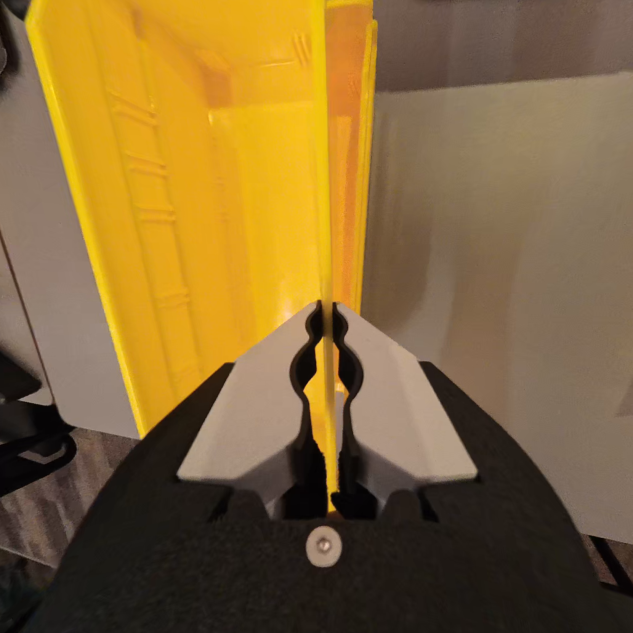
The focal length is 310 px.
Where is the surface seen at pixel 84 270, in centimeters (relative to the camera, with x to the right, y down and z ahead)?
(-33.9, -6.6, 47.5)

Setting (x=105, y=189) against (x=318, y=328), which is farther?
(x=105, y=189)

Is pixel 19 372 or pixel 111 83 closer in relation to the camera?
pixel 111 83

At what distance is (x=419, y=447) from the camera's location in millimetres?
67

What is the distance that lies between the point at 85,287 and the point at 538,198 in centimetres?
59.6

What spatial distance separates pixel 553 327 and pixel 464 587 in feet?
1.159

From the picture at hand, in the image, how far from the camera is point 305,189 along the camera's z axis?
208 millimetres

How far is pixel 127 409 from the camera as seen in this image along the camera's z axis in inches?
20.94

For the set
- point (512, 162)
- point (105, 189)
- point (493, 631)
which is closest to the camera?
point (493, 631)

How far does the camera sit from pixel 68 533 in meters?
2.057

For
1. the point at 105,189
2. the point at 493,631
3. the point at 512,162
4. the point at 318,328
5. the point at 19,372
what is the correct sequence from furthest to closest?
the point at 19,372, the point at 512,162, the point at 105,189, the point at 318,328, the point at 493,631

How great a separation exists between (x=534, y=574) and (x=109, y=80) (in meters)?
0.219

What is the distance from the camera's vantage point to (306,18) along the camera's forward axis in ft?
0.531

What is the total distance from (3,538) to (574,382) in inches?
147.16

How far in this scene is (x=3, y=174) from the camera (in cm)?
47.2

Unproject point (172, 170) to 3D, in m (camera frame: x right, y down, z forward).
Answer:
(-0.080, -0.081, 0.183)

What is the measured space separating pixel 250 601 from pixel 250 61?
238mm

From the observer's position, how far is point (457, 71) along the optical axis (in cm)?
28.5

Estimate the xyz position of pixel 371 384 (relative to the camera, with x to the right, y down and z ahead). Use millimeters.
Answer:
(16, 20, 85)

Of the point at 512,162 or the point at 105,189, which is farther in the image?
the point at 512,162

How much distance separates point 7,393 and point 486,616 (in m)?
0.769

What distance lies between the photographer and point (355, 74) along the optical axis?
0.208 m

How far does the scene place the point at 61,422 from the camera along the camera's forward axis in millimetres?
1000
